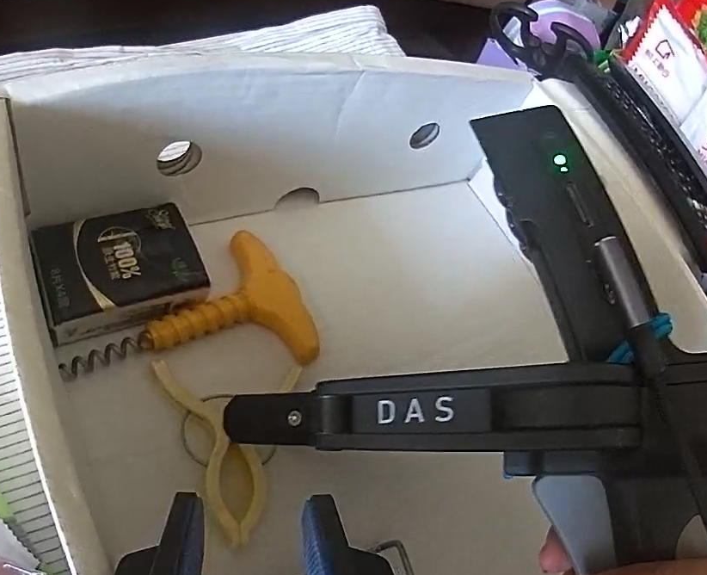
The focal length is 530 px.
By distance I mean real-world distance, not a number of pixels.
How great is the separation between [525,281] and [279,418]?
0.767 ft

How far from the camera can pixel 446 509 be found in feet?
0.760

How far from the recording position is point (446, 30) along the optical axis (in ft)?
3.551

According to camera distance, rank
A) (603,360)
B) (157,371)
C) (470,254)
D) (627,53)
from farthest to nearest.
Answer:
(627,53) > (470,254) > (157,371) > (603,360)

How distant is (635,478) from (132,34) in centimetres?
86.6

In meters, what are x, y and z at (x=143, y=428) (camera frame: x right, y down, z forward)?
(-0.086, 0.057, 0.199)

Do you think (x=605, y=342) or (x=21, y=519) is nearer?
(x=605, y=342)

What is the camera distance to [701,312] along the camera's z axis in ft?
0.818

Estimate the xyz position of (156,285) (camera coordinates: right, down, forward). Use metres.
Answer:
(-0.083, -0.002, 0.213)

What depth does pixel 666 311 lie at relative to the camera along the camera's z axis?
0.265m

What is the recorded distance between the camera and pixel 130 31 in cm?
71.9

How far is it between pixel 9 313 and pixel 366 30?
0.393 m

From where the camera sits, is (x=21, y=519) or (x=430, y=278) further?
(x=430, y=278)

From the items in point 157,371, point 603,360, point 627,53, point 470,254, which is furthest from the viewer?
point 627,53

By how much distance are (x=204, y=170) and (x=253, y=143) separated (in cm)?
2.7

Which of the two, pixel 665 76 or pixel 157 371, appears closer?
pixel 157 371

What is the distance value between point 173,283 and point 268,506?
0.103m

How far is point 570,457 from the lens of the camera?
10.7 centimetres

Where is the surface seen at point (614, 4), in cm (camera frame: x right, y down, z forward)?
(106.2, -112.3, 168.5)

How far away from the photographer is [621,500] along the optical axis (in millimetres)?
110

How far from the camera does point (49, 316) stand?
7.38 inches

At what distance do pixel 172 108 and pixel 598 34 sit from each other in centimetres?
43.5

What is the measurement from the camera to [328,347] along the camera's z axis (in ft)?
0.843
